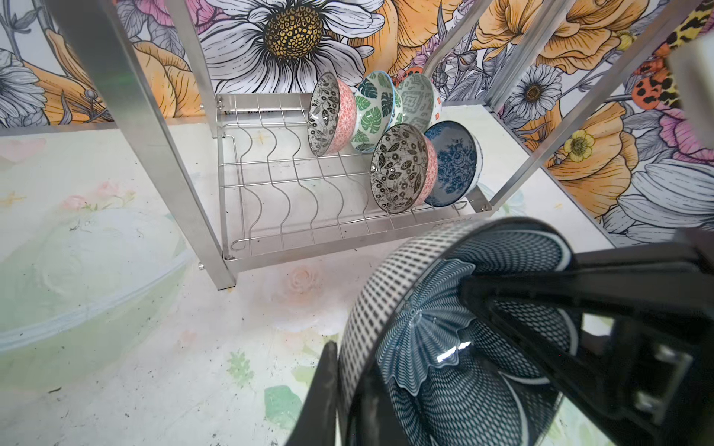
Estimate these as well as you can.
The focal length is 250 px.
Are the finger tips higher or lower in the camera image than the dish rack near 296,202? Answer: lower
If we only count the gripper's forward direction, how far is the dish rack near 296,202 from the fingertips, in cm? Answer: 30.5
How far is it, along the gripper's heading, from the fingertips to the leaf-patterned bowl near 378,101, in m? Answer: 0.425
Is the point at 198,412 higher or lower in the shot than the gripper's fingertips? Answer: lower
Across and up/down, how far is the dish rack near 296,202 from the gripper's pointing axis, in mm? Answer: 78 left / 74 down
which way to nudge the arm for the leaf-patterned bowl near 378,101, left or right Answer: right
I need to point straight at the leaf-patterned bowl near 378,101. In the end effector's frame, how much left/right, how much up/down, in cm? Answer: 6.0 right / 5.7 up
